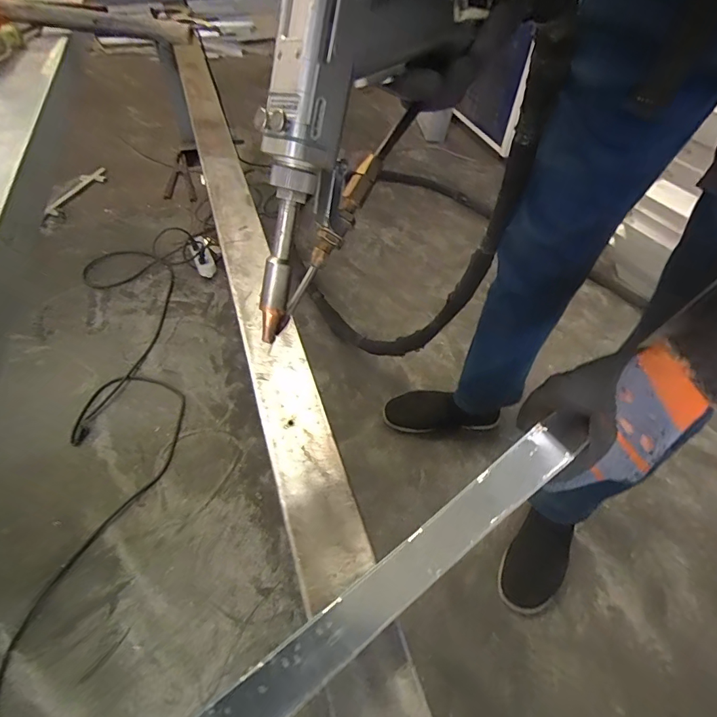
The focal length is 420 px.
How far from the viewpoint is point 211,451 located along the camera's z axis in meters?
0.950

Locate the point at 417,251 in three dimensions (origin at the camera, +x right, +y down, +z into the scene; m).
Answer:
(0.193, -0.355, 1.389)

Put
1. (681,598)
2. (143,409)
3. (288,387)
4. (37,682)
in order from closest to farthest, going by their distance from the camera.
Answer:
(288,387)
(37,682)
(681,598)
(143,409)

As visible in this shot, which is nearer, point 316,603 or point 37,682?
point 316,603

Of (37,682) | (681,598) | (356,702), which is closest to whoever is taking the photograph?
(356,702)

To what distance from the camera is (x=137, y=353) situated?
1.108 m

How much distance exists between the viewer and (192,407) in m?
1.007

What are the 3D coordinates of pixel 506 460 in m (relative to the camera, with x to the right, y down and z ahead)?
(0.100, 0.069, 0.290)

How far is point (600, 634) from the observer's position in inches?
30.07

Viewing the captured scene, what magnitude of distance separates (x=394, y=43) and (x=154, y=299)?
1.153 metres

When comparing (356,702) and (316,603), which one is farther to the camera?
(316,603)

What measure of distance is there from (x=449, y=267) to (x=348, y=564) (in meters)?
1.208

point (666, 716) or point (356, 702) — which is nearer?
point (356, 702)

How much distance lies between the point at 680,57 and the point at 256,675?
574 millimetres

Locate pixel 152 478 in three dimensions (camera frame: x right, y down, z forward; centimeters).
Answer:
(-44.1, 25.5, 89.9)

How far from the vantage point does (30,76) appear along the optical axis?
0.582m

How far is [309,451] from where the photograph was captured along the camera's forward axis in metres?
0.366

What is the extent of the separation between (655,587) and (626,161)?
0.767 meters

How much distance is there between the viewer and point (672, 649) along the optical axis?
75.7 centimetres

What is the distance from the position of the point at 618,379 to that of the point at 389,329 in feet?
2.935

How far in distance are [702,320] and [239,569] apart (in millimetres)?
811

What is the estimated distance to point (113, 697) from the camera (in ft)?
2.245

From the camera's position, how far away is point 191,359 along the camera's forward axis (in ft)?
3.586
